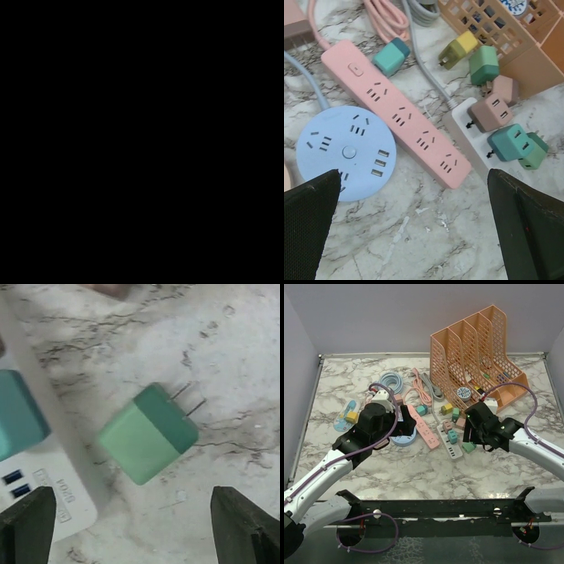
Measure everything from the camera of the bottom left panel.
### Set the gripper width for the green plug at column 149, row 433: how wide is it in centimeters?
4.6

